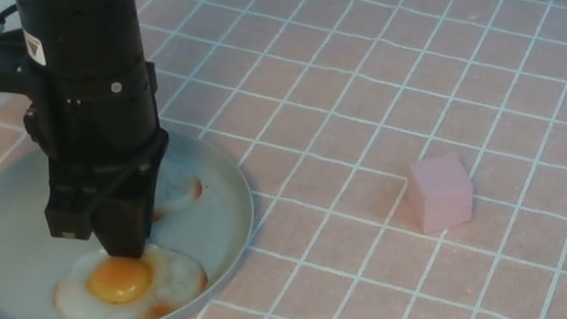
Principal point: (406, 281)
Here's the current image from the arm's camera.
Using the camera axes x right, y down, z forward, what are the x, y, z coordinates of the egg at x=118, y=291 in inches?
(-7.3, 0.2, 23.3)
